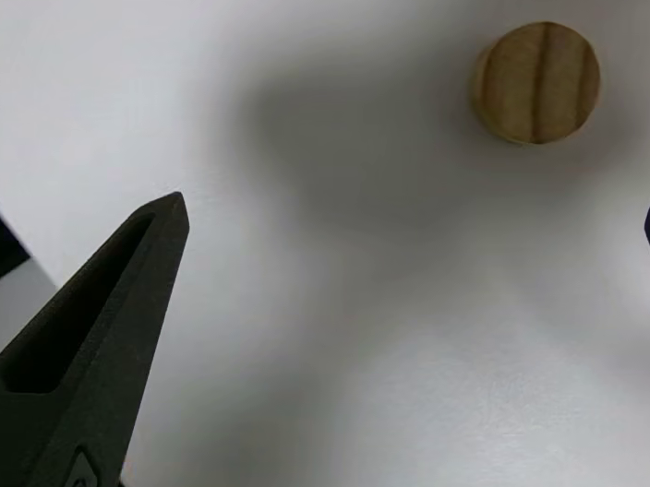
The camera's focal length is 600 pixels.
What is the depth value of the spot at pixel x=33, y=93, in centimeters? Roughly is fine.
19 cm.
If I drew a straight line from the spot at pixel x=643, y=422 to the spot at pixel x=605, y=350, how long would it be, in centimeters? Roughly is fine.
The distance is about 3 cm.
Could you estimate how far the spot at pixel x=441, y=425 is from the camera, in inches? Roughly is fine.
The spot at pixel x=441, y=425 sits about 8 in away.
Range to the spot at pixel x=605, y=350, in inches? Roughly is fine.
Approximately 7 in.
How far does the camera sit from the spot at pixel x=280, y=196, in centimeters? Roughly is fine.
The depth is 19 cm.
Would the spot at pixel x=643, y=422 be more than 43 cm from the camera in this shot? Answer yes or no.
No.
